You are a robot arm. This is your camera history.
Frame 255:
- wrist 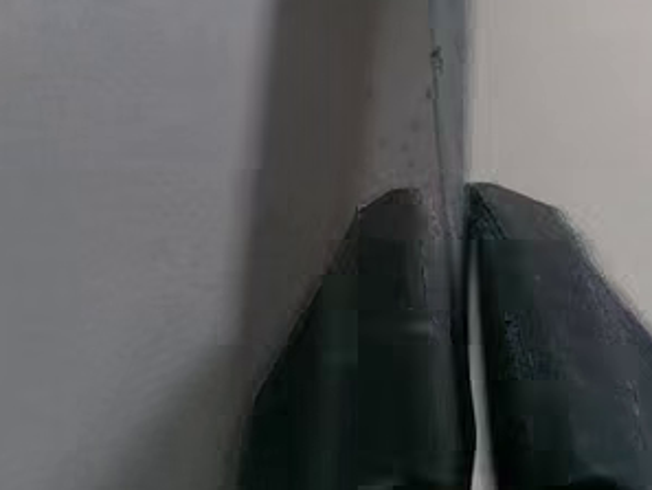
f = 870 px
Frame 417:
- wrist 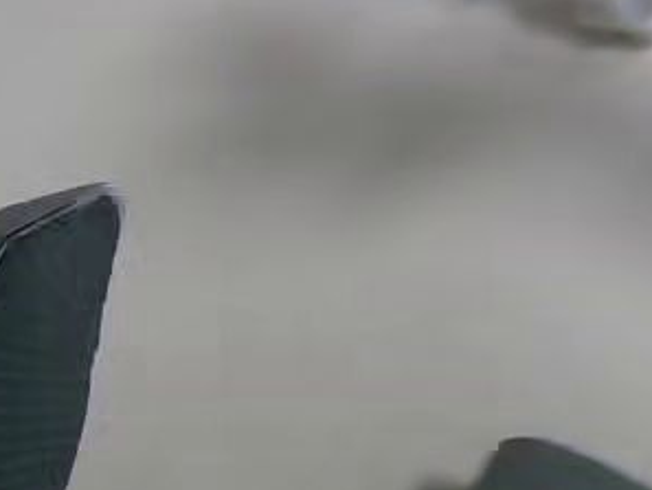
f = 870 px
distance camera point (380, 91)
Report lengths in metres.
I'd say 0.353 m.
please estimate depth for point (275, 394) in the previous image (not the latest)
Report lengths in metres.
Maybe 0.069 m.
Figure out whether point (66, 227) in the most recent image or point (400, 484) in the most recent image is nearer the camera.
Point (66, 227) in the most recent image is closer.
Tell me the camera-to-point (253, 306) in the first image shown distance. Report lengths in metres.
Approximately 0.108 m.
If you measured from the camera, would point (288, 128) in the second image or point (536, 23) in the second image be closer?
Point (288, 128) in the second image is the nearer one.
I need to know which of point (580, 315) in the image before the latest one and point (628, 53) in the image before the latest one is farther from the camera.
Point (628, 53) in the image before the latest one, it's more distant.
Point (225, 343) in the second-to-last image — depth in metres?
Maybe 0.105 m.
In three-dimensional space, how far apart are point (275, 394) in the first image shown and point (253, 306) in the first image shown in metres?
It's about 0.040 m.
